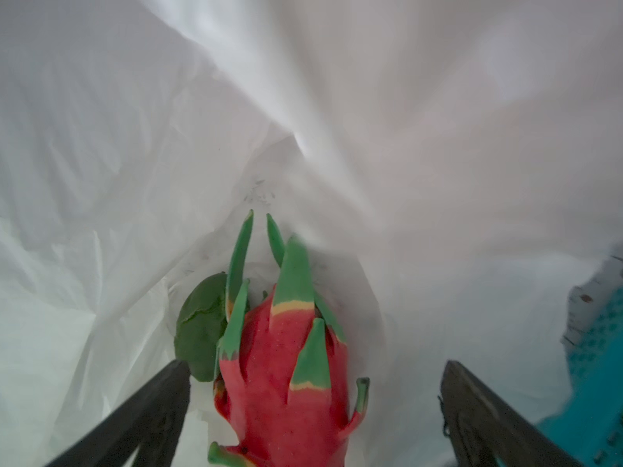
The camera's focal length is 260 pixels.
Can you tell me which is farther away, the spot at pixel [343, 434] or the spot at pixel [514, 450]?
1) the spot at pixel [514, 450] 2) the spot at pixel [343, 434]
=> 2)
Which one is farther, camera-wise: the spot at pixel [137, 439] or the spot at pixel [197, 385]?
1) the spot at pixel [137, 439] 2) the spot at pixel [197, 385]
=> 2)
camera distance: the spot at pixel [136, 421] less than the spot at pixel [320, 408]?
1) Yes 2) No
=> 1)
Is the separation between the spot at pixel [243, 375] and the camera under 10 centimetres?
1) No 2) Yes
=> 1)
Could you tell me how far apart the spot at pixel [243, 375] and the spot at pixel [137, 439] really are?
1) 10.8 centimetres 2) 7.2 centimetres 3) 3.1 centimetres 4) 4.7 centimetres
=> 1)
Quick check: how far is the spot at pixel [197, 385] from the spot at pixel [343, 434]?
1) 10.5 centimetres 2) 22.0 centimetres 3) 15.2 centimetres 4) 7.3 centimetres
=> 3)
